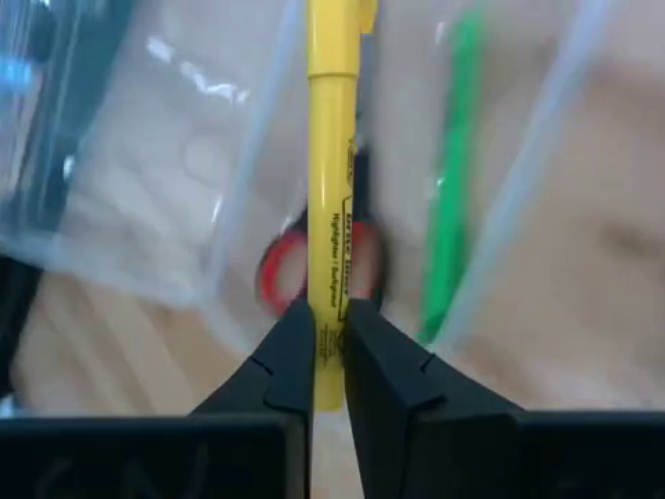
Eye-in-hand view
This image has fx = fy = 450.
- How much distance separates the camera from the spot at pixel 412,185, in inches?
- Estimated at 8.5 in.
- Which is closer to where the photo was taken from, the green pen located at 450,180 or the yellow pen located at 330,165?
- Pretty sure it's the yellow pen.
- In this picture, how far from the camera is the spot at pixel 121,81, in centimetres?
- About 37.2 cm.
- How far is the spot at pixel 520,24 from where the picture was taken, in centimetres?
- That's 19.1 cm.
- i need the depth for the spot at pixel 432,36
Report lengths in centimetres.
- 21.2 cm, roughly.
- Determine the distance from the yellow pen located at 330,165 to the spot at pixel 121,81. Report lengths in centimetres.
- Somewhere around 36.0 cm.
